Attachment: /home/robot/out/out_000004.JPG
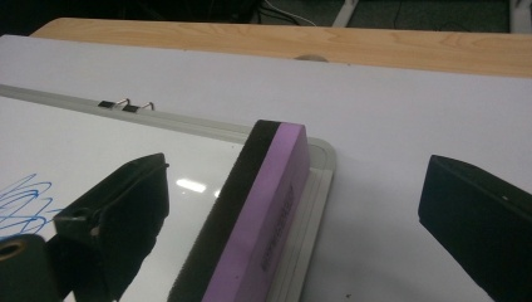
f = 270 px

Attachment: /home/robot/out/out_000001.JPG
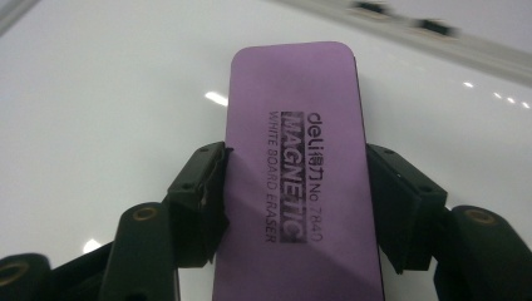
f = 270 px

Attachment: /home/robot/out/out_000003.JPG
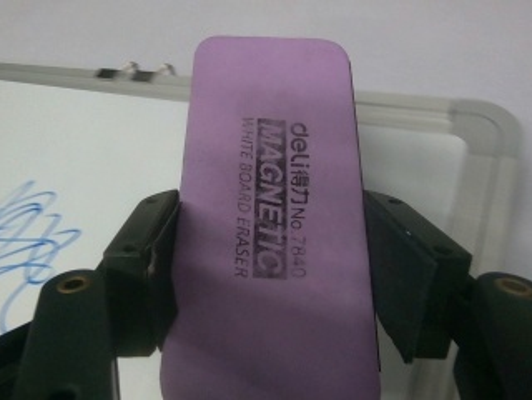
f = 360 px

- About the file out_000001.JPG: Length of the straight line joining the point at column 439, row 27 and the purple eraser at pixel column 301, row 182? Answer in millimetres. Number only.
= 123
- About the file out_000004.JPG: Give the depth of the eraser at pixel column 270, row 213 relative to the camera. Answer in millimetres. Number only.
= 132
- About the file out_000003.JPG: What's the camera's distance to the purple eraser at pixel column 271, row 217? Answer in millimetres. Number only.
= 90
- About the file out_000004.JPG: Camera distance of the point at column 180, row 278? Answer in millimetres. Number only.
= 116
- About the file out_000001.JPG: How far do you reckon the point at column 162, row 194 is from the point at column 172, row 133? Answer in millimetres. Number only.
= 31
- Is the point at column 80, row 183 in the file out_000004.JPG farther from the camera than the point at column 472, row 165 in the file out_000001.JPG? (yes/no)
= yes
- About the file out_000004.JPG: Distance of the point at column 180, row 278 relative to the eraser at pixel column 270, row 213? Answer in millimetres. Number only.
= 48
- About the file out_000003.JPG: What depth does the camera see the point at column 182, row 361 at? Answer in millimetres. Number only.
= 80
